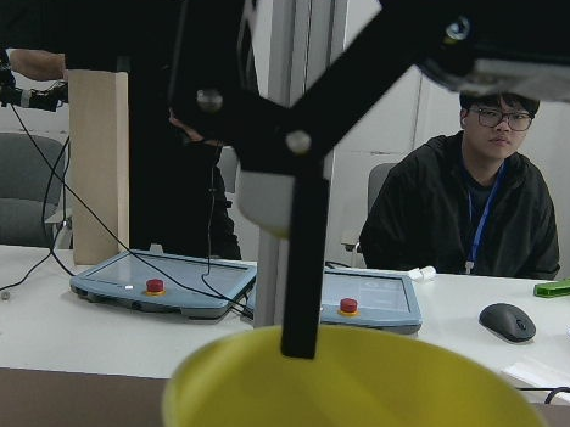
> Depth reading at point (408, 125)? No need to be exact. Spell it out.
Two hundred twenty-five centimetres.
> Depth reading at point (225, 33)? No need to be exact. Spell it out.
Fifteen centimetres.
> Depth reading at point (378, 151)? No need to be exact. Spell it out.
Two hundred twenty-eight centimetres.
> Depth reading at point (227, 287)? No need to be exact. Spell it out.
One hundred two centimetres.
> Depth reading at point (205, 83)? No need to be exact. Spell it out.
Fifteen centimetres.
